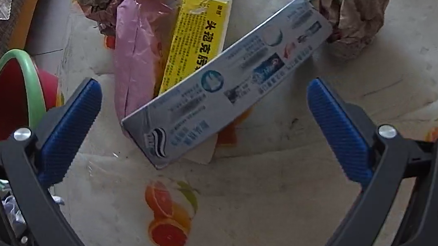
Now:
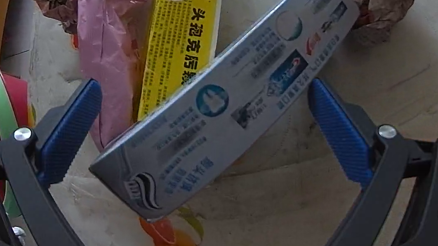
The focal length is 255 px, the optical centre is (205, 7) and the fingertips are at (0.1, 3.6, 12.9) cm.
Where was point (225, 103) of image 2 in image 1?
[221, 84]
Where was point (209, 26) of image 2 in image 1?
[218, 35]
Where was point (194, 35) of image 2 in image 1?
[206, 40]
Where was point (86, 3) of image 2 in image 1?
[124, 10]
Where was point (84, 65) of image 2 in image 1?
[118, 58]
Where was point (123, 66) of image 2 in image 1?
[150, 60]
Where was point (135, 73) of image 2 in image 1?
[158, 67]
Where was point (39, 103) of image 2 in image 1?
[69, 92]
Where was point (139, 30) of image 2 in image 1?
[163, 35]
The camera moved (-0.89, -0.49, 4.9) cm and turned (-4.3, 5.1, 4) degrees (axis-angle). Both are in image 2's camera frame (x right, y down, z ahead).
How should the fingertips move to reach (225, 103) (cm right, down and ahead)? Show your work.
Same point in image 1: (221, 84)
Lens distortion: small
With the camera's turn undone = (221, 84) rotated by (4.3, -5.1, -4) degrees = (203, 63)
Shift in y = 63 − 103 = -40 px
Pixels from centre = 63 − 7 = 56 px
Depth = (focal length × move down − pixels from centre × move ahead) / shift = (255 × (-0.49) − 56 × 4.9) / (-40) = (-124.95 − 274.4) / (-40) = -399.35 / (-40) = 10.0 cm
Right of the camera ≈ 0.8 cm
Down from the camera ≈ 4.0 cm
From the fingertips = (right, down, depth) − fingertips = (0.8, 4.0, 10.0) − (0.1, 3.6, 12.9) = (0.7, 0.4, -2.9) cm
Would the fingertips close on that exact spot? maybe
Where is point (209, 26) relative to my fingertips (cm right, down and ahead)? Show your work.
Same point in image 1: (218, 35)
Lens distortion: small
With the camera's turn undone = (218, 35) rotated by (4.3, -5.1, -4) degrees = (197, 16)
Shift in x = 197 − 209 = -12 px
Pixels from centre = 197 − 205 = -8 px
Depth = (focal length × move right − pixels from centre × move ahead) / shift = (255 × (-0.89) − (-8) × 4.9) / (-12) = (-226.95 − (-39.2)) / (-12) = -187.75 / (-12) = 15.6 cm
Right of the camera = (x − centre x) × depth / focal length = (209 − 205) × 15.6 / 255 = 0.2 cm
Down from the camera = (y − centre y) × depth / focal length = (26 − 7) × 15.6 / 255 = 1.2 cm
From the fingertips = (right, down, depth) − fingertips = (0.2, 1.2, 15.6) − (0.1, 3.6, 12.9) = (0.1, -2.4, 2.7) cm
Would the fingertips close on that exact spot? no
